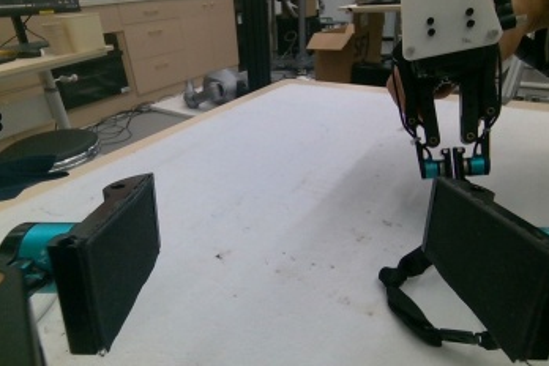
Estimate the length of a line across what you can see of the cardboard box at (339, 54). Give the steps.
Real size ≈ 50.3 cm
Edge pixels: (314, 66), (380, 36)
Apparent size = √((380 − 314)² + (66 − 36)²) = 72 px
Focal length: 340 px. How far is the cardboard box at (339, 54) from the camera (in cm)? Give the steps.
Distance = focal length × real size ÷ apparent size = 340 × 50.3 ÷ 72 = 237.5 cm
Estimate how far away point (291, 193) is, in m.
0.348
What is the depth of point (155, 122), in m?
2.549
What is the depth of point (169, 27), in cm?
294.9
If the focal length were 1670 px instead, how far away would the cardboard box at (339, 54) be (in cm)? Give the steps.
Distance = focal length × real size ÷ apparent size = 1670 × 50.3 ÷ 72 = 1166.7 cm
